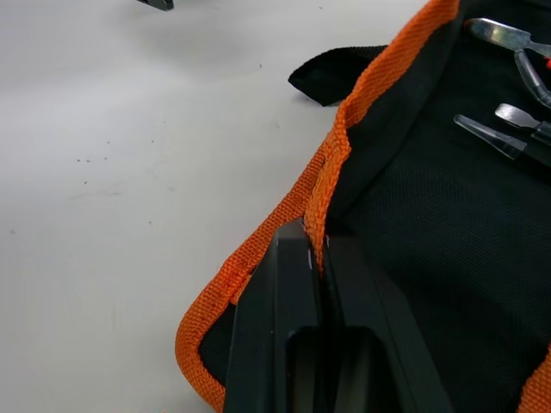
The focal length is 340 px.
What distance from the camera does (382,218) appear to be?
0.354 feet

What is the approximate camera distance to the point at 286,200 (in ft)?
0.37

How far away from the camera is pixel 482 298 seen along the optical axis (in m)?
0.10

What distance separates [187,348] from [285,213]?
4.9cm

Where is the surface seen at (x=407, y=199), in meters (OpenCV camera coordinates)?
(0.043, -0.002, 0.111)

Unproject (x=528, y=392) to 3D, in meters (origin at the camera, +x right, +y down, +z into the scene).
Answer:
(0.063, 0.047, 0.084)

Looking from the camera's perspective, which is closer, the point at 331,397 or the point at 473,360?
the point at 331,397

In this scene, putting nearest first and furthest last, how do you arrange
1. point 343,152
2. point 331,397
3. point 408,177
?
1. point 331,397
2. point 343,152
3. point 408,177

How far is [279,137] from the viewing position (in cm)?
13.6

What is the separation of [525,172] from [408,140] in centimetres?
4.2

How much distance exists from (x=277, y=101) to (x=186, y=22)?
2.90 inches

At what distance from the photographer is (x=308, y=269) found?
0.07 metres

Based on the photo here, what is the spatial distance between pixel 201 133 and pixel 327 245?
0.297ft

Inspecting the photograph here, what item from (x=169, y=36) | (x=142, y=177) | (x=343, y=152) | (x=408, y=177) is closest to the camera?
(x=343, y=152)

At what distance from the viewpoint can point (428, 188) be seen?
113mm

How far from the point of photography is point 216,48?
0.16 m

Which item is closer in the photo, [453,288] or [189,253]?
[453,288]

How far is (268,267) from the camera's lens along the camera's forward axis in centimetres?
7.0

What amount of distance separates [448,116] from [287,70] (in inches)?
2.77

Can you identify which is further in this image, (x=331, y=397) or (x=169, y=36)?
(x=169, y=36)

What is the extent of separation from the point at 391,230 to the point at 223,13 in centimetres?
14.0

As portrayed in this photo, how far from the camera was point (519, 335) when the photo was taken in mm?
90

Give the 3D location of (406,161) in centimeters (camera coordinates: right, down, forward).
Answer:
(4.6, -1.5, 11.8)
